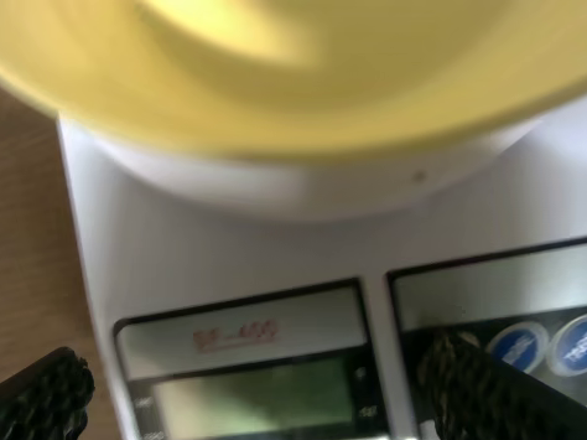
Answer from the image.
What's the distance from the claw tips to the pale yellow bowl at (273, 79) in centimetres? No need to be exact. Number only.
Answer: 6
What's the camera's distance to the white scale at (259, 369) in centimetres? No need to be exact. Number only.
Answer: 10
